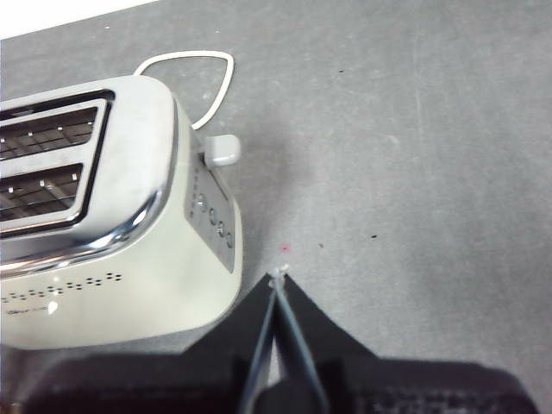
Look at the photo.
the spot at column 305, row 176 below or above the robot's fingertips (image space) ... above
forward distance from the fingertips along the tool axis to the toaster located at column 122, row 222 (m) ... 0.088
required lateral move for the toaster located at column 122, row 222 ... left
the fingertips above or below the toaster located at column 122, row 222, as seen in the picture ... below
